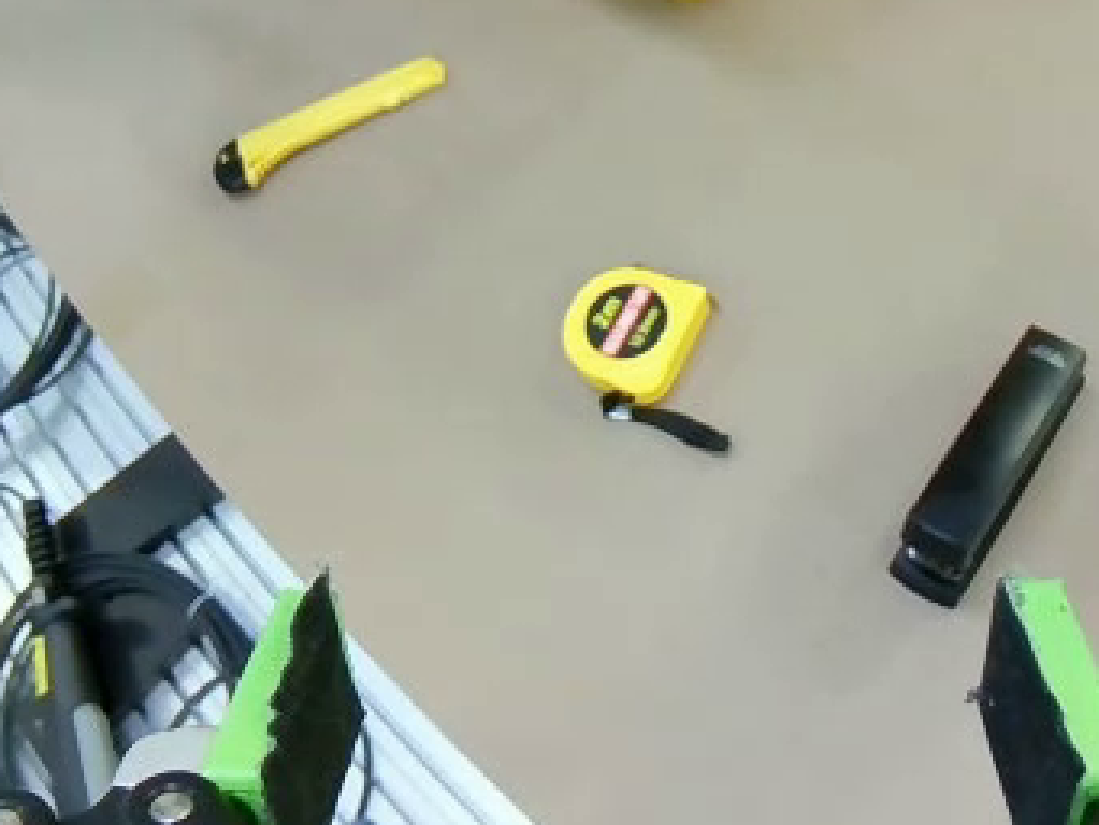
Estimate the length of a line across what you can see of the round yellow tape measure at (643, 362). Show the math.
Actual span: about 7.2 cm
Opposite edges: (631, 270), (651, 423)
Apparent span = sqrt((651 - 631)^2 + (423 - 270)^2) = 154 px
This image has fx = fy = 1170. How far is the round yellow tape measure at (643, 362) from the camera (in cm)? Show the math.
Depth = focal length * actual span / apparent span = 1170 * 7.2 / 154 = 54.7 cm
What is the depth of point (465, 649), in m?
0.487
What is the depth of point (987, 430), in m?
0.453
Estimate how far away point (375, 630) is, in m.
0.499
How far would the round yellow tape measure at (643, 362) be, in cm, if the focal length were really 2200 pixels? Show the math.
Depth = focal length * actual span / apparent span = 2200 * 7.2 / 154 = 102.9 cm
